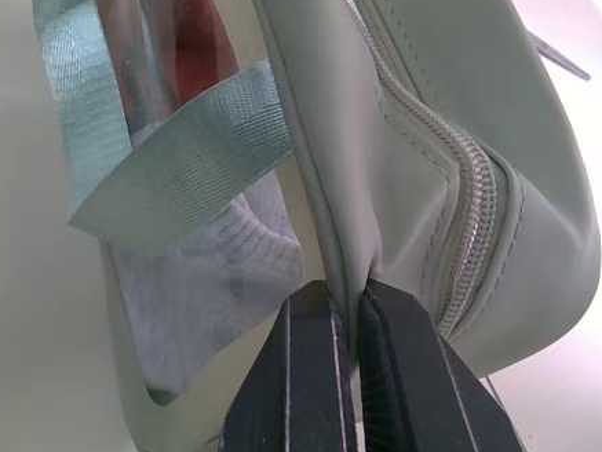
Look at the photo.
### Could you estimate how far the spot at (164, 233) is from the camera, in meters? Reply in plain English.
The spot at (164, 233) sits 0.14 meters from the camera.

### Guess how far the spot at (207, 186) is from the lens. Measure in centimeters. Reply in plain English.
The distance from the camera to the spot at (207, 186) is 12 centimeters.

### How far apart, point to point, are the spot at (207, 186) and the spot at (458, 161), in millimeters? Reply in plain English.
The actual distance between the spot at (207, 186) and the spot at (458, 161) is close to 54 millimeters.

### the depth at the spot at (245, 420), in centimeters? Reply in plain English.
Seen from the camera, the spot at (245, 420) lies at a depth of 6 centimeters.

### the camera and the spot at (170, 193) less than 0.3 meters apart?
Yep.

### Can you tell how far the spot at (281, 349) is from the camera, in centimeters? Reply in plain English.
Along the camera's viewing axis, the spot at (281, 349) is 7 centimeters out.

